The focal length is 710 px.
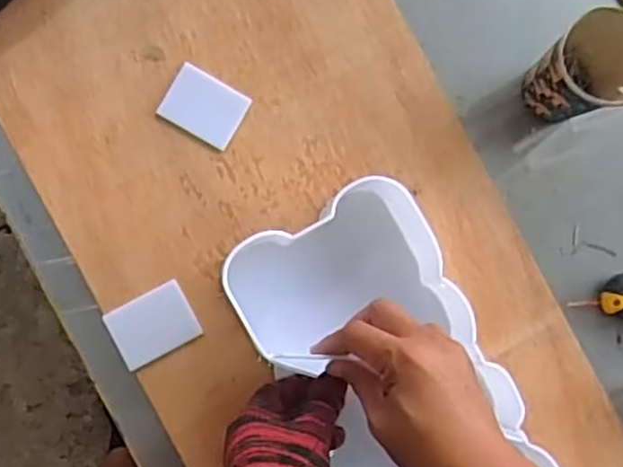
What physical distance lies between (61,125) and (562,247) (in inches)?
17.28

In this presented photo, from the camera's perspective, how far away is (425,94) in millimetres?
614

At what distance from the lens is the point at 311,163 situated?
594 mm

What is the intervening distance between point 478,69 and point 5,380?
3.299 feet

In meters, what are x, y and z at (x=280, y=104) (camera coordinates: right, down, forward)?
(-0.026, -0.107, 0.594)

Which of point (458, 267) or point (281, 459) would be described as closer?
point (281, 459)

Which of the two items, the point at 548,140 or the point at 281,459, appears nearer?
the point at 281,459

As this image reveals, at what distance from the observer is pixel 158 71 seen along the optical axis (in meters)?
0.581

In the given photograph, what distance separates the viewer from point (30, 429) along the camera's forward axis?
4.063ft

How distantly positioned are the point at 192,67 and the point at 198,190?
0.329 feet

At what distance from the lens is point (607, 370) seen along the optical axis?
64.1 centimetres

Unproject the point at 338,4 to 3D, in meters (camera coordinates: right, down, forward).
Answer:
(0.023, -0.194, 0.610)

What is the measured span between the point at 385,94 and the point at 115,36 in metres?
0.228

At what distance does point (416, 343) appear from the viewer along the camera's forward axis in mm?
453

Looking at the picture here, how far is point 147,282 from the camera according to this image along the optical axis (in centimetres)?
56.1

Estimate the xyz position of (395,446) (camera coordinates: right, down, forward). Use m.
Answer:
(0.053, 0.135, 0.449)

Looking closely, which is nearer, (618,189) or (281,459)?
(281,459)

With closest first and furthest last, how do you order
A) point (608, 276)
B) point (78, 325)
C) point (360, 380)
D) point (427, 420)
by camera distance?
point (427, 420) → point (360, 380) → point (78, 325) → point (608, 276)

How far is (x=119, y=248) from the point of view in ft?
1.833

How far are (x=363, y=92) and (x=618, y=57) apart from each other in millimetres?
211

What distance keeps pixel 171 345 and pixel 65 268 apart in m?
0.106

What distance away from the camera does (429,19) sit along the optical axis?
64.8 centimetres

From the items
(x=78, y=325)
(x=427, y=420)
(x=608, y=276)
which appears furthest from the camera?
(x=608, y=276)
